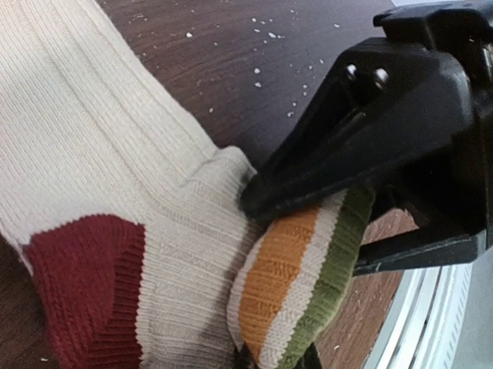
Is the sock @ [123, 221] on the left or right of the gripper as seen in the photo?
Left.
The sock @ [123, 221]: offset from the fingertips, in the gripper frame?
4.9 cm to the left, 4.8 cm up, 0.7 cm forward.
